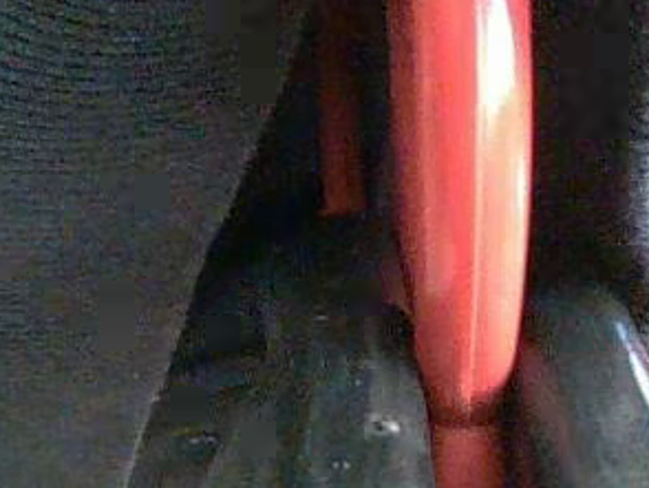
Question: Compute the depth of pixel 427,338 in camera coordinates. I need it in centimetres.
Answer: Depth: 6.9 cm.

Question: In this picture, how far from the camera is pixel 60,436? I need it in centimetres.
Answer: Roughly 11.7 cm.

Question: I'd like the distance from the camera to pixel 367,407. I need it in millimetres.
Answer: Roughly 64 mm.

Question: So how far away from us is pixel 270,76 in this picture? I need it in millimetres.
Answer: Close to 84 mm.

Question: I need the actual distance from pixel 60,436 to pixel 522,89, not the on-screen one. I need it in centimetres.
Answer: Estimated: 8.1 cm.

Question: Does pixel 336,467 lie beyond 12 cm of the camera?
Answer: No

